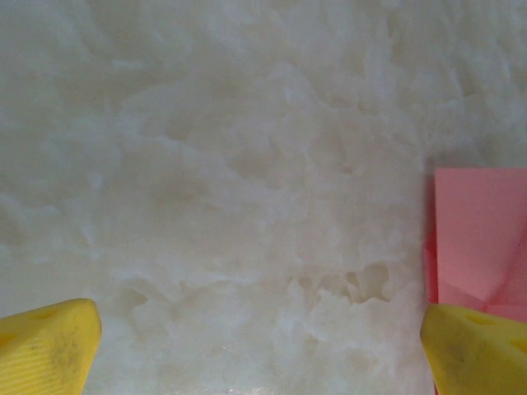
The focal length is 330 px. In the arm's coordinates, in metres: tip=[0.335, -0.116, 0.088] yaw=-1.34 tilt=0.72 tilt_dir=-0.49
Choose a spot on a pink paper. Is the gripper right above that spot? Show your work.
Pink paper: pixel (478, 239)
Where the gripper would land: (184, 277)
Offset right in the picture ≈ 0.210 m
Offset up in the picture ≈ 0.015 m
Picture right, in the arm's axes = (cos(yaw), sin(yaw)) = (cos(-1.34), sin(-1.34)) = (0.229, -0.973)
Picture up, in the arm's axes = (-sin(yaw), cos(yaw)) = (0.973, 0.229)
Move = offset right × picture right + offset up × picture up = 0.210 × (0.229, -0.973) + 0.015 × (0.973, 0.229) = (0.063, -0.201) m
Target = tip + move = (0.335, -0.116) + (0.063, -0.201) = (0.398, -0.317) m
Distance to move = √(0.063² + (-0.201)²) = 0.211 m
Lined up (within 0.02 m)? 0.211 ≥ 0.02, so no
